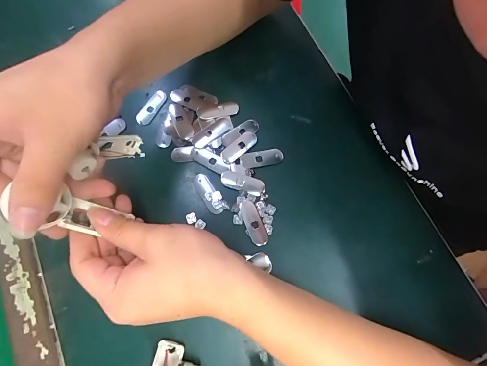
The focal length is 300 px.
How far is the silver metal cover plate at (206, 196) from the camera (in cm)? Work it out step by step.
Opposite edges: (196, 175), (221, 212)
True span ≈ 5.0 cm
Apparent span = √((221 − 196)² + (212 − 175)²) = 45 px
Distance from the camera = focal length × true span ÷ apparent span = 300 × 5.0 ÷ 45 = 33.3 cm
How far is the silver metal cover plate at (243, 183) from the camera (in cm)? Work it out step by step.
Opposite edges: (220, 175), (265, 189)
True span ≈ 5.2 cm
Apparent span = √((265 − 220)² + (189 − 175)²) = 47 px
Distance from the camera = focal length × true span ÷ apparent span = 300 × 5.2 ÷ 47 = 33.2 cm
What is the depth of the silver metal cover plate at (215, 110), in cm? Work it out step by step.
Opposite edges: (197, 116), (238, 106)
True span ≈ 5.2 cm
Apparent span = √((238 − 197)² + (116 − 106)²) = 42 px
Distance from the camera = focal length × true span ÷ apparent span = 300 × 5.2 ÷ 42 = 37.1 cm
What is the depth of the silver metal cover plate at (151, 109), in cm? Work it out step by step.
Opposite edges: (164, 92), (139, 124)
True span ≈ 4.9 cm
Apparent span = √((164 − 139)² + (124 − 92)²) = 41 px
Distance from the camera = focal length × true span ÷ apparent span = 300 × 4.9 ÷ 41 = 35.9 cm
